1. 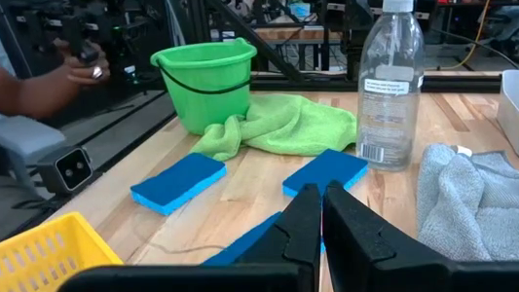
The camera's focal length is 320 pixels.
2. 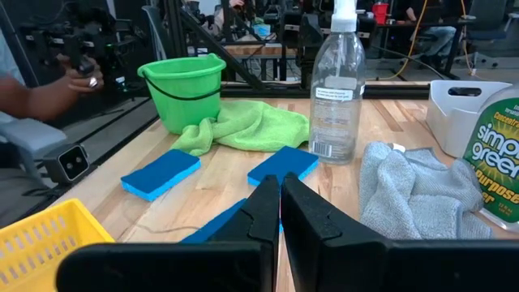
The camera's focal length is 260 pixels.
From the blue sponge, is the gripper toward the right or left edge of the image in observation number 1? right
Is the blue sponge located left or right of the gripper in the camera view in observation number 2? left
